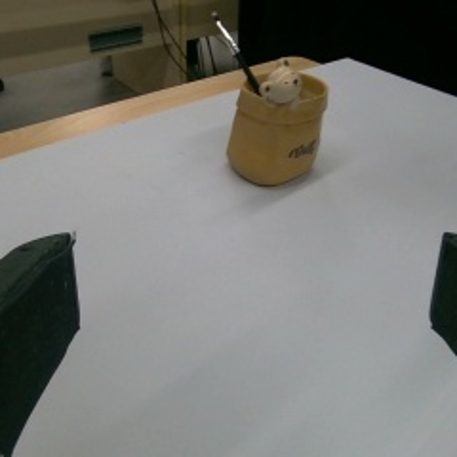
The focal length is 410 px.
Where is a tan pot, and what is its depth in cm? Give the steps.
Location: (275, 141)
Edge pixels: (234, 120), (318, 136)
Span in the image = √((318 - 234)² + (136 - 120)²) = 86 px
Real span ≈ 7.3 cm
Depth = focal length × real span / span in the image = 410 × 7.3 / 86 = 34.8 cm
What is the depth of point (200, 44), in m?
1.794
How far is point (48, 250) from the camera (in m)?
0.084
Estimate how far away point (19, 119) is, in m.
1.755
